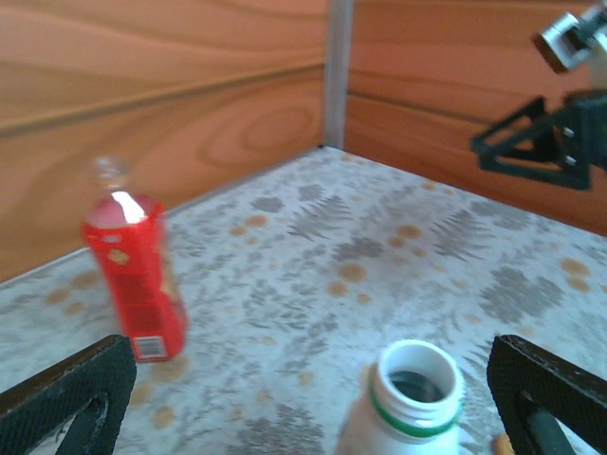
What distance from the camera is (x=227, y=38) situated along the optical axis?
64.7 cm

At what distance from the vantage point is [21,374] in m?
0.376

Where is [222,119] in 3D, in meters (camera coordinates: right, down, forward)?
(-0.156, -0.205, 0.708)

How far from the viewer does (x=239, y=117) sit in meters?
0.736

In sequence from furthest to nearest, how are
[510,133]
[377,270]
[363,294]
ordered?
[377,270] > [363,294] > [510,133]

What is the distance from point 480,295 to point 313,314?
222 mm

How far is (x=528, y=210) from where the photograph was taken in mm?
707

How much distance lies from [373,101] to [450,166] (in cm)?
22.9

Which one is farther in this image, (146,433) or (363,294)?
(363,294)

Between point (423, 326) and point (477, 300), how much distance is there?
93mm

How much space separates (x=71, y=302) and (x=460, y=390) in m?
0.471

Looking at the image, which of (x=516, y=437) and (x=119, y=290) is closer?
(x=516, y=437)

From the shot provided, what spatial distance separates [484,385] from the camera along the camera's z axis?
1.220 ft

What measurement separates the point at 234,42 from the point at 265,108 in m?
0.149

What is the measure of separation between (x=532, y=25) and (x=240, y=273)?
1.982 feet

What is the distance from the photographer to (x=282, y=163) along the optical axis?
0.832 m

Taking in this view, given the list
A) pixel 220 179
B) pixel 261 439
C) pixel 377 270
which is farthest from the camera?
pixel 220 179

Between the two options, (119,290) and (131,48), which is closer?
(119,290)

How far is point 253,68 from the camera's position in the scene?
715mm

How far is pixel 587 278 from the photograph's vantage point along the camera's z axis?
512mm

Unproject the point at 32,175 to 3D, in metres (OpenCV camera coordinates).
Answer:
(-0.372, -0.070, 0.502)

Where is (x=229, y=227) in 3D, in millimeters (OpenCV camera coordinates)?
(-121, 2, 606)

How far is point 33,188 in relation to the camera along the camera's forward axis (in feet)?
1.667
